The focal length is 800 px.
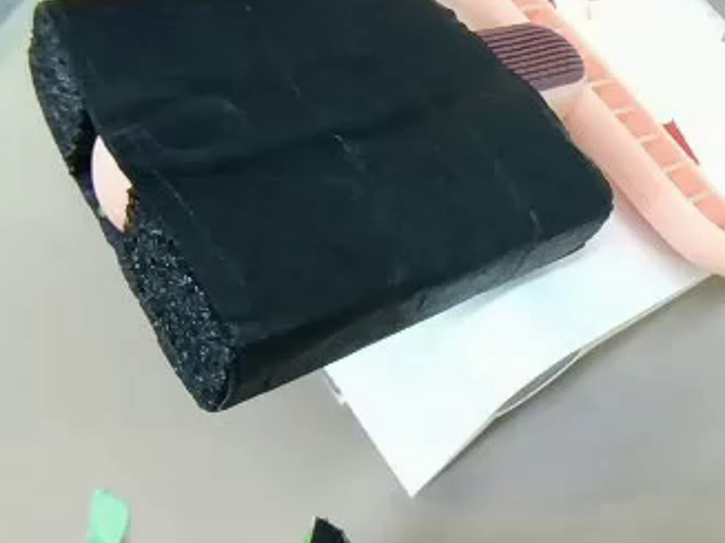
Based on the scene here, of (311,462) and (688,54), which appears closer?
(688,54)

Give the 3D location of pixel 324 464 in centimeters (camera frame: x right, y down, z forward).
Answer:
(-1.3, 6.2, 25.4)

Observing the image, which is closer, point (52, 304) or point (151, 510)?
point (151, 510)

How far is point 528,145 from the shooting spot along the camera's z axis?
15.0 cm

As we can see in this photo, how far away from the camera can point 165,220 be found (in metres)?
0.114

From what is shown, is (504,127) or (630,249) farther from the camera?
(630,249)

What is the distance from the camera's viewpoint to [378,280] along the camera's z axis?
121 mm

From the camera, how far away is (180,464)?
272 mm

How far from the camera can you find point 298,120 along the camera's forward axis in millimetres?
133

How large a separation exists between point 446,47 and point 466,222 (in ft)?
0.141

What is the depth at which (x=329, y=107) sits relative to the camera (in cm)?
13.7

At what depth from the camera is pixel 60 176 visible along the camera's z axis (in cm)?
31.0

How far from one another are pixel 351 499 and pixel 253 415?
0.043 m

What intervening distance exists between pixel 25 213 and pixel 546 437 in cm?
22.3

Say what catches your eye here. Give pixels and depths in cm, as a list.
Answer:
- lint roller [650, 67]: 18.4 cm

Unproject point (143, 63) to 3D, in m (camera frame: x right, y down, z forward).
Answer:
(-0.038, -0.034, 0.129)

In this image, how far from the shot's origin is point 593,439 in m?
0.228

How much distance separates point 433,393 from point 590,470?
0.190ft
